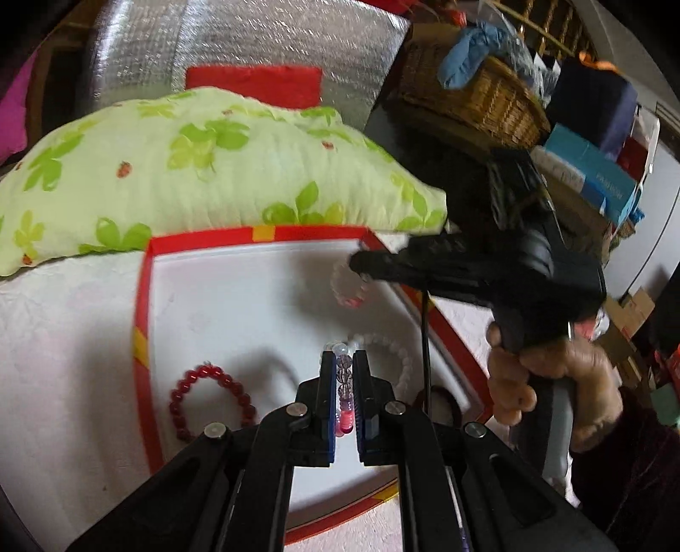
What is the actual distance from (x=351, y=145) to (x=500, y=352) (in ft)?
1.114

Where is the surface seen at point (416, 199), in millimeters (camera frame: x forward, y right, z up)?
(404, 129, 153)

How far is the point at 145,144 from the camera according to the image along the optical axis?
0.198 meters

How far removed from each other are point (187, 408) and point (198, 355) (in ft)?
0.145

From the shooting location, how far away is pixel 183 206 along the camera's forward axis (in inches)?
9.07

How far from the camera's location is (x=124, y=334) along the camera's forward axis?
16.1cm

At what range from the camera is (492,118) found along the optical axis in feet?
1.534

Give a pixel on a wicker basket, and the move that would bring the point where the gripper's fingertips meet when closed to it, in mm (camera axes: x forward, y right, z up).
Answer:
(480,98), offset (307, 348, 510)

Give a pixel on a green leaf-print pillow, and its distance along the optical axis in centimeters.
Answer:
(204,170), 23.5 centimeters

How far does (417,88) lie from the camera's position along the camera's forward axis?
532mm

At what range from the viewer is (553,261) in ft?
0.333

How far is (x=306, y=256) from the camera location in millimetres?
294

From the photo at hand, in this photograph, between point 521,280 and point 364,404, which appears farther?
point 521,280

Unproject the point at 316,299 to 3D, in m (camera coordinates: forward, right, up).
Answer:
(0.251, -0.022, -0.008)

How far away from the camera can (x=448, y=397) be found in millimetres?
210

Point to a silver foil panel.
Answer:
(255, 43)

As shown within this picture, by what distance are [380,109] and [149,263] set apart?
92.7cm

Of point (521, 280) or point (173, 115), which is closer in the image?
point (521, 280)

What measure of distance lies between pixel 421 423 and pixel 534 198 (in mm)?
139

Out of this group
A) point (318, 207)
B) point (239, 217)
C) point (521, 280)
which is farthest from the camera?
point (318, 207)
